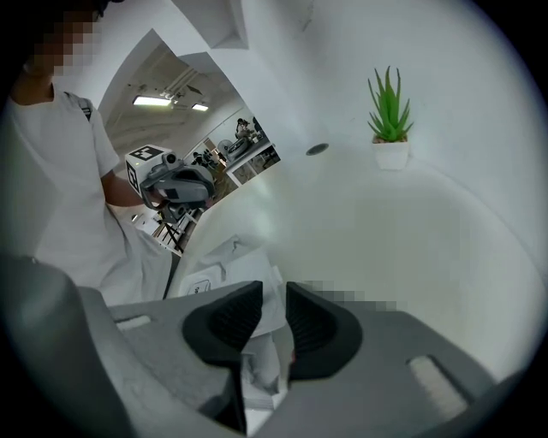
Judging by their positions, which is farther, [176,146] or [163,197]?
[176,146]

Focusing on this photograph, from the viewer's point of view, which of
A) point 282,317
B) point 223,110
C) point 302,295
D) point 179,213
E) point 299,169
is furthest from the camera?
point 223,110

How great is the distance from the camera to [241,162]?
133.6 centimetres

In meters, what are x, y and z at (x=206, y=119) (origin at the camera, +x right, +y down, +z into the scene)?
(-2.860, -4.228, 4.294)

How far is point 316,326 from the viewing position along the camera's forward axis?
0.210ft

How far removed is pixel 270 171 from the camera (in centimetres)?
41.7

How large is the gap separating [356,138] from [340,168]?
0.137 meters

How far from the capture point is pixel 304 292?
84 millimetres

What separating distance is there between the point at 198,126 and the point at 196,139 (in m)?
0.568

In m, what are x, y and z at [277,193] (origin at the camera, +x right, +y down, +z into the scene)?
(0.008, -0.057, 0.287)

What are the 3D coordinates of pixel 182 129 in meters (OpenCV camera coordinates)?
(-3.886, -3.805, 4.146)

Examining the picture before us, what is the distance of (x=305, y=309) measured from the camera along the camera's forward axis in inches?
3.05

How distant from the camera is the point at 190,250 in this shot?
36.0 centimetres

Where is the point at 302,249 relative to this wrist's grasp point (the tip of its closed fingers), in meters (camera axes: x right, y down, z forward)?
(0.043, -0.015, 0.053)

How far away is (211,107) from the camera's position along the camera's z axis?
13.156ft

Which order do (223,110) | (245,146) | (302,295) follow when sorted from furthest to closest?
1. (223,110)
2. (245,146)
3. (302,295)

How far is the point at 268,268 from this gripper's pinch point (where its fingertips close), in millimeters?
46

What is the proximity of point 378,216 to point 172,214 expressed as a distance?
0.337 metres

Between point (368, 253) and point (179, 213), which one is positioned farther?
point (179, 213)

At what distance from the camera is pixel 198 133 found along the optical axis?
179.17 inches

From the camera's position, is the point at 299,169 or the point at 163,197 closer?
the point at 163,197

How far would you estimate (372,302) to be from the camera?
80 millimetres

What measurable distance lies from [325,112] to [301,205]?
344 mm

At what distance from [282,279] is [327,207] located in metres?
0.117

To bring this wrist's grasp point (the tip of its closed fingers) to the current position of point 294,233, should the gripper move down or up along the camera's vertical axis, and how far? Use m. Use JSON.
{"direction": "up", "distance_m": 0.033}

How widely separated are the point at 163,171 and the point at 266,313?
269 mm

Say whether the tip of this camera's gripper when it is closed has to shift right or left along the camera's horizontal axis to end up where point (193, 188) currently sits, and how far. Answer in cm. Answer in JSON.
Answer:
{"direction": "left", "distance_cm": 11.2}
